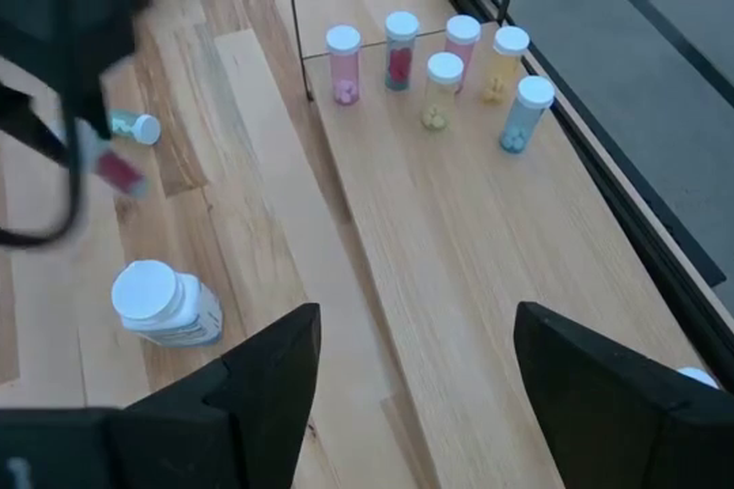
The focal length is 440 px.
To carry the pink bottle near column 341, row 38 over to the white-capped bottle near column 166, row 304, should the arm head toward the left side of the frame?
Yes.
Always grabbing the rightmost remaining item in view, which of the white-capped bottle near column 166, row 304 or the small teal bottle near column 534, row 94 gets picked second?
The white-capped bottle.
After a top-bottom mirror of this image, would the small teal bottle near column 534, row 94 sit in the left or right half?
Right.
If the photo were a map with north at the top, would the white-capped bottle near column 166, row 304 be north of the pink bottle near column 341, row 38?
No.
